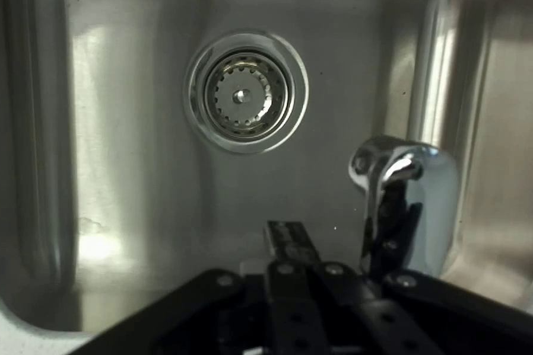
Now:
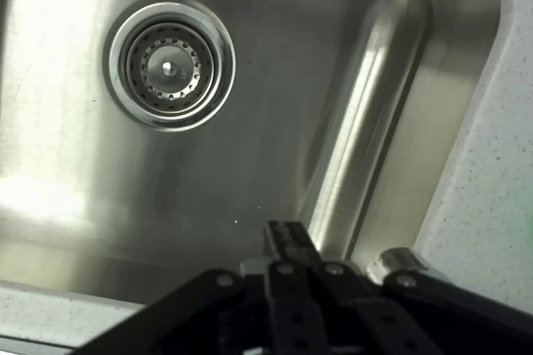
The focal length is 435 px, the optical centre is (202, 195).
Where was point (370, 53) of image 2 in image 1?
[440, 37]
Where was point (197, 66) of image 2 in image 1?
[266, 87]
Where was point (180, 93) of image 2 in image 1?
[255, 116]
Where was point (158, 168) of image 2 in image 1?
[251, 193]
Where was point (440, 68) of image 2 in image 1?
[521, 39]
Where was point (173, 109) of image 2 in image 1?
[253, 133]
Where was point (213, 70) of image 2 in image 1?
[287, 88]
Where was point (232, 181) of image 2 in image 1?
[324, 190]
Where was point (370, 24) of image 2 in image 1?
[434, 11]
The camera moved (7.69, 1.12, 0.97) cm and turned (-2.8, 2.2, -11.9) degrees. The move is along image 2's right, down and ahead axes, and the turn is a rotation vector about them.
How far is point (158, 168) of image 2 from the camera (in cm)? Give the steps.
In image 1: (251, 193)
Lens distortion: small
With the camera's turn undone = (251, 193) rotated by (2.8, -2.2, 11.9) degrees = (236, 180)
Parallax in x = 236 − 158 = 78 px
Pixels from centre = 236 − 202 = 34 px
Depth = (focal length × move right − pixels from centre × move ahead) / parallax = (435 × 7.69 − 34 × 0.97) / 78 = (3345.15 − 32.98) / 78 = 3312.17 / 78 = 42.5 cm
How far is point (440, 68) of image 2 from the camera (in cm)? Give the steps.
In image 1: (521, 39)
Lens distortion: small
With the camera's turn undone = (521, 39) rotated by (2.8, -2.2, 11.9) degrees = (527, 87)
Parallax in x = 527 − 440 = 87 px
Pixels from centre = 527 − 202 = 325 px
Depth = (focal length × move right − pixels from centre × move ahead) / parallax = (435 × 7.69 − 325 × 0.97) / 87 = (3345.15 − 315.25) / 87 = 3029.9 / 87 = 34.8 cm
